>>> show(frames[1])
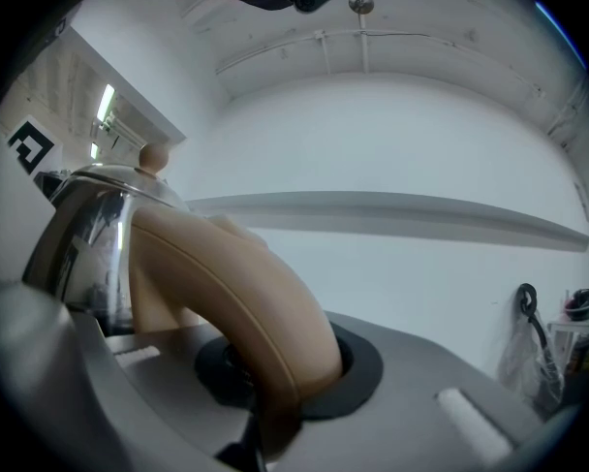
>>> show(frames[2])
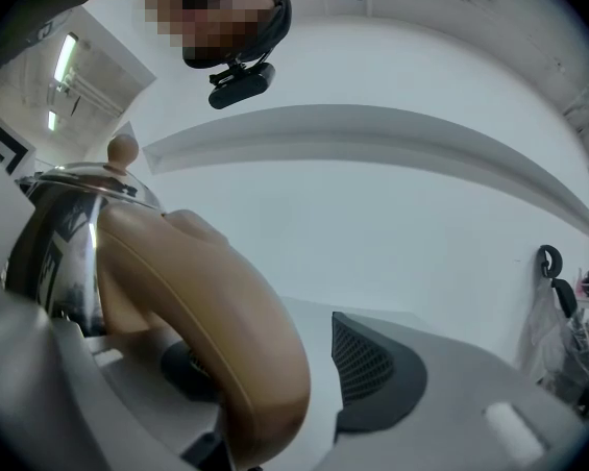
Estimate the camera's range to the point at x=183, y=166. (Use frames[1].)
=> It's 1063 mm away.
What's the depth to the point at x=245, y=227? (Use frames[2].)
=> It's about 676 mm away.
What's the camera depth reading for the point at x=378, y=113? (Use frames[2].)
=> The depth is 473 mm.
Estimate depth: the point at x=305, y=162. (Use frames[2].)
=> 651 mm from the camera.
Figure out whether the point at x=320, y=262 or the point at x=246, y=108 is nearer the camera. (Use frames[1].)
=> Should be the point at x=320, y=262.
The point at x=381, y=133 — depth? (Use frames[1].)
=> Looks like 642 mm.
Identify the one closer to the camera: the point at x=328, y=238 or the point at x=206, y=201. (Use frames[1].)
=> The point at x=328, y=238 is nearer the lens.
